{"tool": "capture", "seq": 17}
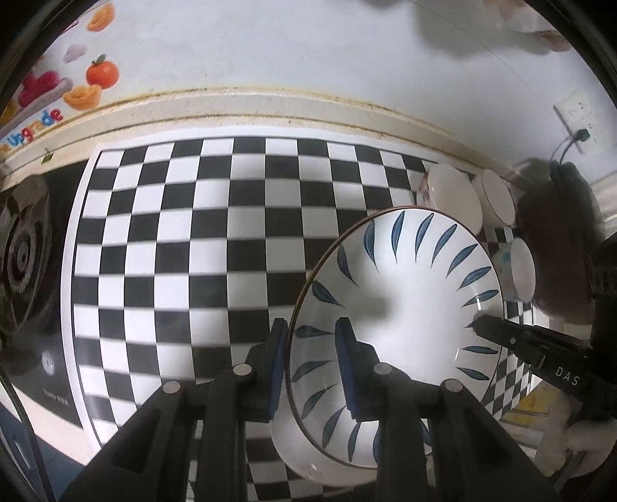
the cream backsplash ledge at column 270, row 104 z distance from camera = 284 mm.
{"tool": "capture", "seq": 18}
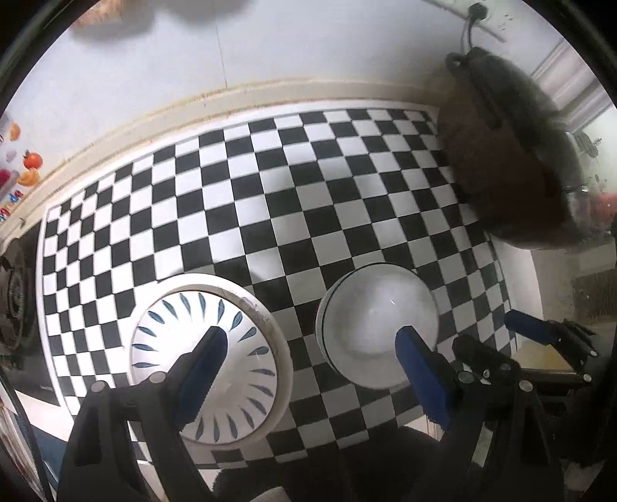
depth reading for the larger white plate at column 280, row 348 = 227 mm.
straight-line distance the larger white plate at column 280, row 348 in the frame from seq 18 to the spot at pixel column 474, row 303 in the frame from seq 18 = 302 mm.
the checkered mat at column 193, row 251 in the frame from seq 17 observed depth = 244 mm.
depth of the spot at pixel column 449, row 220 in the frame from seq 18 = 343 mm.
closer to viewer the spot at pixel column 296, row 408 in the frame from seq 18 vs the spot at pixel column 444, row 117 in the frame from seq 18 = The spot at pixel column 296, row 408 in the frame from seq 18.
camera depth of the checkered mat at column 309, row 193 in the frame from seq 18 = 329 mm.
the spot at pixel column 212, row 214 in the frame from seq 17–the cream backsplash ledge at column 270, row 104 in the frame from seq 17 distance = 183 mm.
